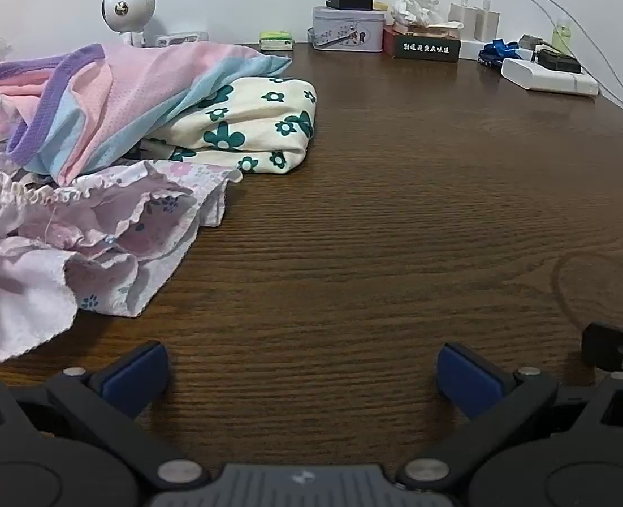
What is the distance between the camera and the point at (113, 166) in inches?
9.4 inches
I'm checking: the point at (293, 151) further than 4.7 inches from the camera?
Yes
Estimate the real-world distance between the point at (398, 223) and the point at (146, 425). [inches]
6.5 inches
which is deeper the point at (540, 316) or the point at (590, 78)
The point at (590, 78)
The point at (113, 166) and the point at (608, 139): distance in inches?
18.5 inches
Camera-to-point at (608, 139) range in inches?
14.4 inches
